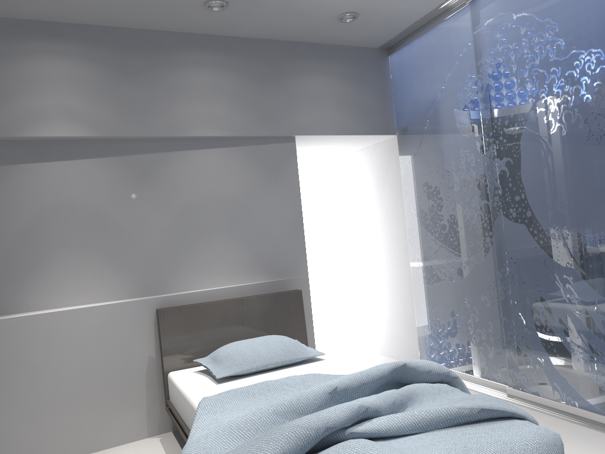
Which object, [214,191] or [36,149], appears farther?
[214,191]

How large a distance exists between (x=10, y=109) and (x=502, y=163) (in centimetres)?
313

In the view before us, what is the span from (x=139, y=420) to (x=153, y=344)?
48 cm

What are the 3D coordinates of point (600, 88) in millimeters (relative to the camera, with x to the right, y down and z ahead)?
(1555, -720, 2734)

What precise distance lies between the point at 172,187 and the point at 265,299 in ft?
3.38

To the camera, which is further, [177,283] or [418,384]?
[177,283]

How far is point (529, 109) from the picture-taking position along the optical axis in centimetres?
316

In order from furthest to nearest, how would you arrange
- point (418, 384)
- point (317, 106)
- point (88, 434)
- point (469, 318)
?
1. point (317, 106)
2. point (469, 318)
3. point (88, 434)
4. point (418, 384)

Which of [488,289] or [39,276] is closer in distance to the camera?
[39,276]

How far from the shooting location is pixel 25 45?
3.32m

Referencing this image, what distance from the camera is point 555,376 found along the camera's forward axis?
314 centimetres

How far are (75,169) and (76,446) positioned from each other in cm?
174

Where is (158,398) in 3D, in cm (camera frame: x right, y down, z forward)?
(-95, 113, 346)

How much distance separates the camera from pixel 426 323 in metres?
4.31

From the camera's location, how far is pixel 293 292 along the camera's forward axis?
381cm

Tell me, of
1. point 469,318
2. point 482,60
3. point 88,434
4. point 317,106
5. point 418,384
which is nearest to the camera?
point 418,384

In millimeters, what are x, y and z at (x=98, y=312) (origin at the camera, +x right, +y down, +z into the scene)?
(-1291, 540, 3315)

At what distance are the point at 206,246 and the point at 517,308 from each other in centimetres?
216

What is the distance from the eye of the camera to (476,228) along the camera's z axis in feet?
12.1

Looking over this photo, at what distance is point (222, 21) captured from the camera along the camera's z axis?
143 inches

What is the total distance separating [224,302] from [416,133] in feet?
6.69

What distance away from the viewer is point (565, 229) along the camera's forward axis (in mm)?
2995

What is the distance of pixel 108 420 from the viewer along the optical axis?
10.8 feet
